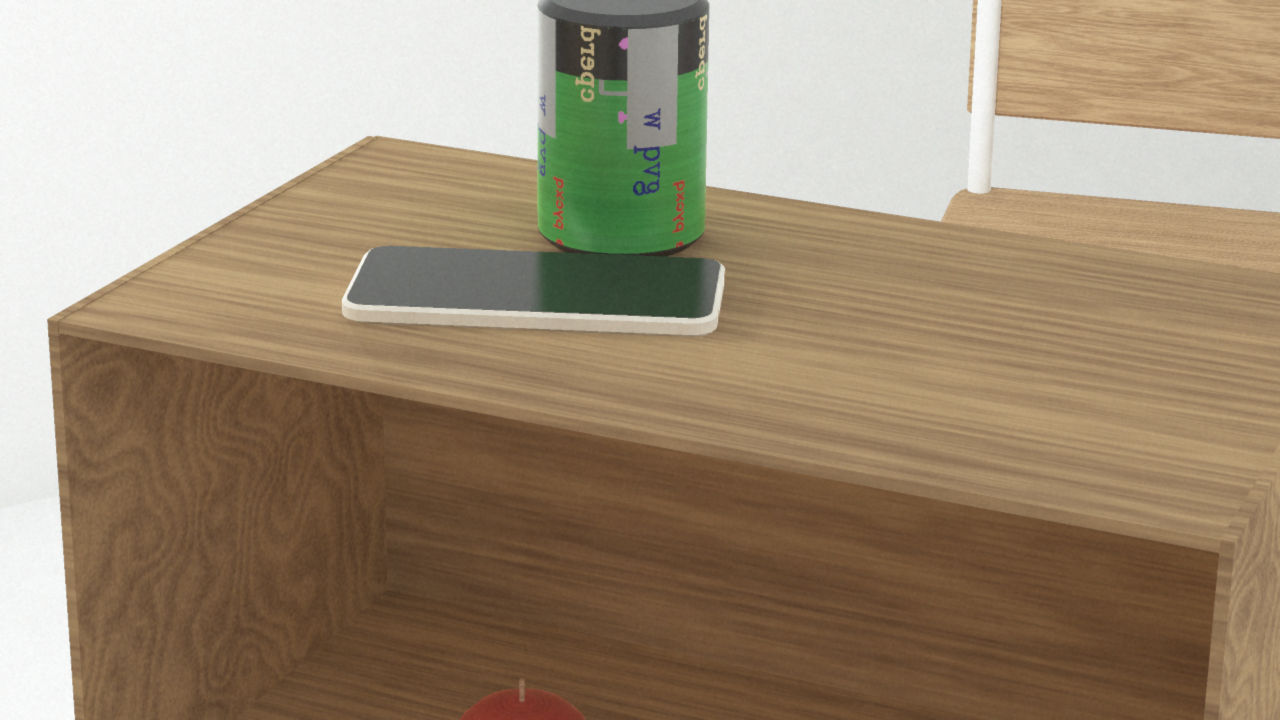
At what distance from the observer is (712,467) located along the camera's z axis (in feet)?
4.699

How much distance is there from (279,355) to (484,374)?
0.084m

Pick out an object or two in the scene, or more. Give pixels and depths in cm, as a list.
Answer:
- can (622,124): 126.3 cm

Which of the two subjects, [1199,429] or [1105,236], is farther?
[1105,236]

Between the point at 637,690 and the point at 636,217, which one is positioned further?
the point at 637,690

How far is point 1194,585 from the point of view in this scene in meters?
1.349

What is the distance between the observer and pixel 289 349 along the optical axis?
1192 millimetres

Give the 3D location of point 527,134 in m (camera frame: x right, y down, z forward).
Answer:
(-0.153, -0.307, 4.055)

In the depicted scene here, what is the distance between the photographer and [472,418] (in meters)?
1.480

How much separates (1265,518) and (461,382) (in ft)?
1.021

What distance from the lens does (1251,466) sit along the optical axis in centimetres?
109.6

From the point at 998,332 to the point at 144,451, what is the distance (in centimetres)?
37.4

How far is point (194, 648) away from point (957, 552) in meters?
0.356

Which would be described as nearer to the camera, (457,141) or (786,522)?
(786,522)

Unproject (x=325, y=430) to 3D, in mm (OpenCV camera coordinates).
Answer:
(-153, 34, 1447)

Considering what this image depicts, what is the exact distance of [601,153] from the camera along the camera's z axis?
1.269 meters

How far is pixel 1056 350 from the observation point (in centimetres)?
120.0

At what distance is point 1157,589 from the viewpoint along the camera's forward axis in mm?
1357
